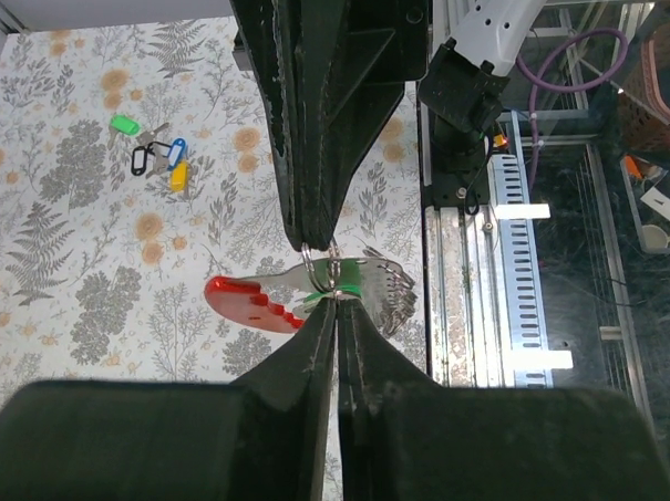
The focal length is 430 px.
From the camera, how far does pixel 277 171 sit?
123 mm

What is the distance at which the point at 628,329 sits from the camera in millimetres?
465

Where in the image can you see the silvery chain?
(389, 294)

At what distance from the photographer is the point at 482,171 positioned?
544 mm

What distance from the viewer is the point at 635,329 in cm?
46.3

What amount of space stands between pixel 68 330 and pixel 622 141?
2.486ft

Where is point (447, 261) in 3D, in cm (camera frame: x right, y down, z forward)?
(13.8, 1.4, 52.1)

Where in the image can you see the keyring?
(251, 303)

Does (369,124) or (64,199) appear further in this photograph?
(64,199)

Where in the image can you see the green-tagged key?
(317, 298)

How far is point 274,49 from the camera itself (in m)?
0.117

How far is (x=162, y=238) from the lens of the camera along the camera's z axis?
58.2cm

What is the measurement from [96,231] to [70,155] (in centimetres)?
14.7

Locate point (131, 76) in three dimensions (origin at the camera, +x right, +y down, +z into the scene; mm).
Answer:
(-326, -279, 693)

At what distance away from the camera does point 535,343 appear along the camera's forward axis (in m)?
0.474

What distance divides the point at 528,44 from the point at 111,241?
25.96 inches

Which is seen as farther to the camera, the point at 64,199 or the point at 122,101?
the point at 122,101

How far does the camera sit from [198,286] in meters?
0.550

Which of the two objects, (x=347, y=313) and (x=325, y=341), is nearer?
(x=325, y=341)

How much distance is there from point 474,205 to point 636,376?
0.258 meters
